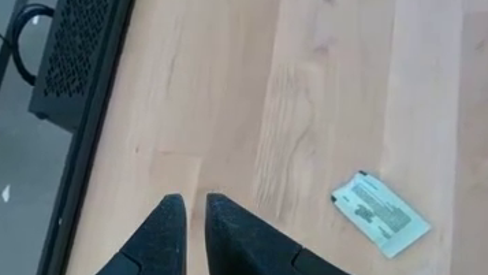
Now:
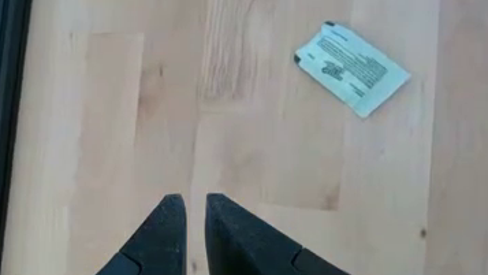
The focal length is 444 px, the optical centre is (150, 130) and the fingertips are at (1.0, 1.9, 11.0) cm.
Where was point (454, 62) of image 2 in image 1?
[468, 220]
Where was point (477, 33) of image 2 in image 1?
[487, 198]
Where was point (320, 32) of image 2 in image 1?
[354, 179]
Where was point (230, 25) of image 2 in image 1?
[277, 161]
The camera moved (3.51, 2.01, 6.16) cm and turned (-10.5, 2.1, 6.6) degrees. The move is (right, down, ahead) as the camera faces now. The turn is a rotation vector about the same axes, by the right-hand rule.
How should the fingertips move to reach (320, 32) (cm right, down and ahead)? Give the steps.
Same point in image 1: (354, 179)
Lens distortion: small
Corrected for the turn = (354, 179) rotated by (10.5, -2.1, -6.6) degrees = (334, 75)
Shift in y = 75 - 32 = 43 px
Pixels from centre = 75 - 130 = -55 px
Depth = (focal length * move down - pixels from centre * move ahead) / shift = (444 * 2.01 - (-55) * 6.16) / 43 = (892.44 - (-338.8)) / 43 = 1231.24 / 43 = 28.6 cm
Right of the camera ~ 11.1 cm
Down from the camera ~ -6.4 cm
Offset = (right, down, depth) - fingertips = (11.1, -6.4, 28.6) - (1.0, 1.9, 11.0) = (10.1, -8.3, 17.6) cm
Is that point where the fingertips would close? no
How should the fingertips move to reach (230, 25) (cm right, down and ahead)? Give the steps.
Same point in image 1: (277, 161)
Lens distortion: small
Corrected for the turn = (277, 161) rotated by (10.5, -2.1, -6.6) degrees = (258, 66)
Shift in y = 66 - 25 = 41 px
Pixels from centre = 66 - 130 = -64 px
Depth = (focal length * move down - pixels from centre * move ahead) / shift = (444 * 2.01 - (-64) * 6.16) / 41 = (892.44 - (-394.24)) / 41 = 1286.68 / 41 = 31.4 cm
Right of the camera = (x - centre x) * depth / focal length = (230 - 150) * 31.4 / 444 = 5.7 cm
Down from the camera = (y - centre y) * depth / focal length = (25 - 130) * 31.4 / 444 = -7.4 cm
Offset = (right, down, depth) - fingertips = (5.7, -7.4, 31.4) - (1.0, 1.9, 11.0) = (4.7, -9.3, 20.4) cm
Is that point where the fingertips would close? no
